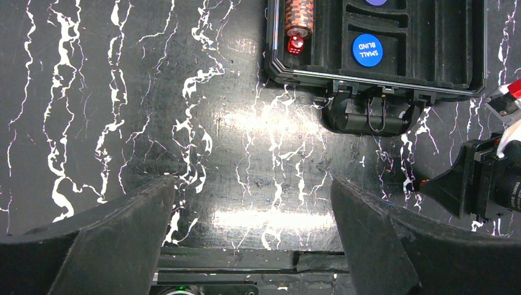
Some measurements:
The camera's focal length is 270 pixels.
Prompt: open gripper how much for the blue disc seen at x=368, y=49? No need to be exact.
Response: 5 cm or so.

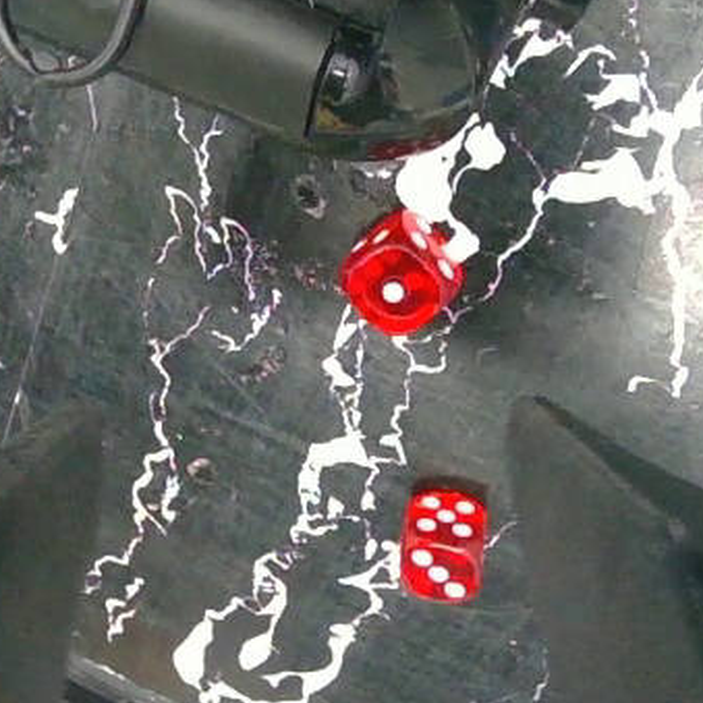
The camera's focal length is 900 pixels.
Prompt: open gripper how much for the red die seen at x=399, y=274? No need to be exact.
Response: 2 cm or so.

